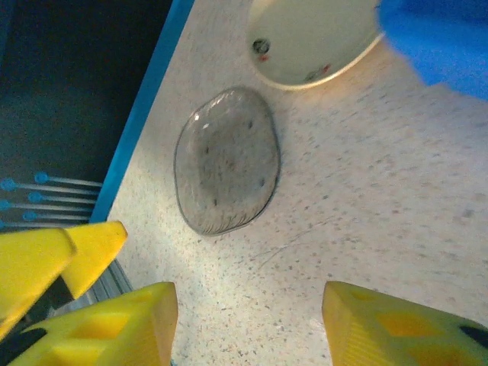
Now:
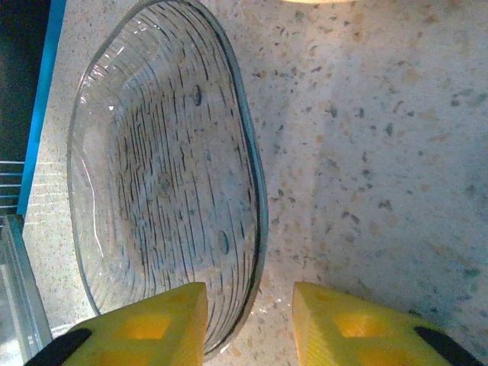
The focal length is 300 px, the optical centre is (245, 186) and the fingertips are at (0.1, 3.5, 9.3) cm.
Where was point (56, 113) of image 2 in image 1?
[146, 145]
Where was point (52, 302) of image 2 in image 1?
[134, 264]
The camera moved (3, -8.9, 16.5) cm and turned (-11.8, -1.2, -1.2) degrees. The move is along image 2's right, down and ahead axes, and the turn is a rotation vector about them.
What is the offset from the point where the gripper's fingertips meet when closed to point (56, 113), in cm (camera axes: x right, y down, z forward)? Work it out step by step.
In image 1: (146, 145)
Lens distortion: small
With the camera's turn undone = (146, 145) rotated by (11.8, 1.2, 1.2) degrees = (150, 78)
Parallax in x = 150 - 56 = 94 px
Pixels from centre = 150 - 245 = -95 px
Depth = (focal length * move right - pixels from centre * move ahead) / parallax = (300 * 3 - (-95) * 16.5) / 94 = (900 - (-1567.5)) / 94 = 2467.5 / 94 = 26.2 cm
Right of the camera ~ -16.7 cm
Down from the camera ~ -6.4 cm
From the fingertips = (right, down, depth) - fingertips = (-16.7, -6.4, 26.2) - (0.1, 3.5, 9.3) = (-16.8, -9.9, 16.9) cm
Is that point where the fingertips would close? no
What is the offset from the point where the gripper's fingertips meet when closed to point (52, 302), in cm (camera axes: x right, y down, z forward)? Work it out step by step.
In image 1: (134, 264)
Lens distortion: small
With the camera's turn undone = (134, 264) rotated by (11.8, 1.2, 1.2) degrees = (143, 198)
Parallax in y = 198 - 302 = -104 px
Pixels from centre = 198 - 186 = 12 px
Depth = (focal length * move down - pixels from centre * move ahead) / parallax = (300 * (-8.9) - 12 * 16.5) / (-104) = (-2670 - 198) / (-104) = -2868 / (-104) = 27.6 cm
Right of the camera ~ -18.0 cm
Down from the camera ~ 10.9 cm
From the fingertips = (right, down, depth) - fingertips = (-18.0, 10.9, 27.6) - (0.1, 3.5, 9.3) = (-18.1, 7.4, 18.3) cm
Is that point where the fingertips would close? no
